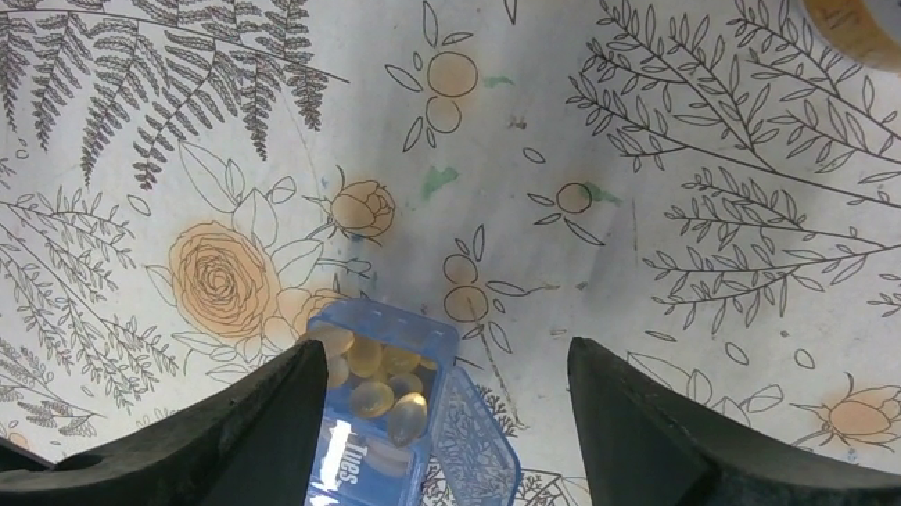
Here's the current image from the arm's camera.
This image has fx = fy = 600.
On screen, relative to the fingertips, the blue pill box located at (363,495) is lower.
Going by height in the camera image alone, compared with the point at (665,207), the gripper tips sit lower.
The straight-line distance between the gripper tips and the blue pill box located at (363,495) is 5.3 cm.
